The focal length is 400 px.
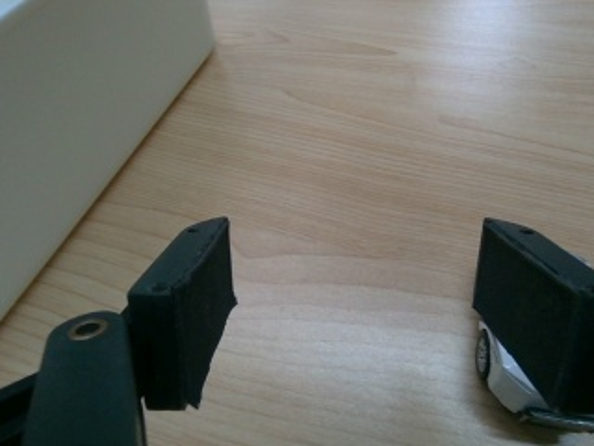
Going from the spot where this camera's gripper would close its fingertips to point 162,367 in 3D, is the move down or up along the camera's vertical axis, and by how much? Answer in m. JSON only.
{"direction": "down", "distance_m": 0.018}

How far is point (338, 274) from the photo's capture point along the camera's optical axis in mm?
172

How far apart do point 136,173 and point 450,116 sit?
0.171m

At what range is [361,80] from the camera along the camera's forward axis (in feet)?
0.787

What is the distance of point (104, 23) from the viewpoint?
17.1cm

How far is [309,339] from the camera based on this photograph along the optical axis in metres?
0.158

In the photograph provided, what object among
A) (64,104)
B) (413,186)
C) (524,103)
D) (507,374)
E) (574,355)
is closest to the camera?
(574,355)

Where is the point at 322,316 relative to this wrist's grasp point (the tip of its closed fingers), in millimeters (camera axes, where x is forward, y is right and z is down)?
(50, -5, 31)

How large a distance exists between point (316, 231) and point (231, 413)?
3.23 inches

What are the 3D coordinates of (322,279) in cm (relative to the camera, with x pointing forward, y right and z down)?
(17.1, 1.1, 2.4)

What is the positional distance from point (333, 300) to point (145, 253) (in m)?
0.088

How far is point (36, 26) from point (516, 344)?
175mm

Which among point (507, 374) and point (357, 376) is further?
point (357, 376)

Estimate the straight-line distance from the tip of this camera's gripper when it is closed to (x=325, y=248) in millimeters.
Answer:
68

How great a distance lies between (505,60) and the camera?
0.780ft

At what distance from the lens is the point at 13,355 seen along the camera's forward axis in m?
0.167

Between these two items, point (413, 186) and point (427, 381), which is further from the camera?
point (413, 186)

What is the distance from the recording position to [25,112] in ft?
0.492

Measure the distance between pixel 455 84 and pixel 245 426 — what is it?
0.207m

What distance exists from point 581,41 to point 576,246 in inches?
6.08

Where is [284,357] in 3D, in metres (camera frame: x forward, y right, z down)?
(0.155, -0.004, 0.051)

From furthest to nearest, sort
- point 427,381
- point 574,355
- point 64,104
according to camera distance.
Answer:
point 64,104
point 427,381
point 574,355

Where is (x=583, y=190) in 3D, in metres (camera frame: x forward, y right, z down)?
(0.181, 0.135, -0.015)

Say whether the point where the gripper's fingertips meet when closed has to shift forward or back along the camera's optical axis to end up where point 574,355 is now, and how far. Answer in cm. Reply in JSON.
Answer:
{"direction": "back", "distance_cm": 4.5}

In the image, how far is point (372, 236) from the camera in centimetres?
18.0

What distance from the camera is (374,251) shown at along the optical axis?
0.176 metres

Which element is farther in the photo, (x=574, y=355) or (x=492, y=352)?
(x=492, y=352)
